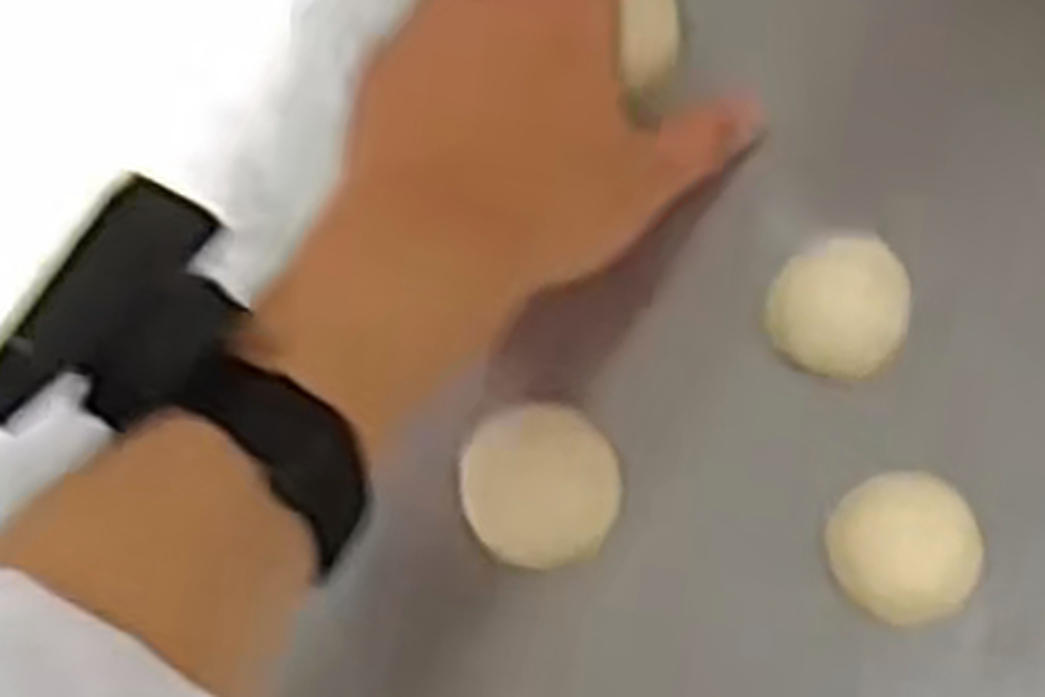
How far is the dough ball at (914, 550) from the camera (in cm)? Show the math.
Edge pixels: (823, 550), (985, 550)
Real span ≈ 5.3 cm
Apparent span = 985 - 823 = 162 px
Focal length ≈ 1790 px
Distance = focal length * real span / apparent span = 1790 * 5.3 / 162 = 58.6 cm
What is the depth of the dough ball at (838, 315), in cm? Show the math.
Edge pixels: (841, 231), (842, 382)
Real span ≈ 5.0 cm
Apparent span = sqrt((842 - 841)^2 + (382 - 231)^2) = 151 px
Distance = focal length * real span / apparent span = 1790 * 5.0 / 151 = 59.3 cm
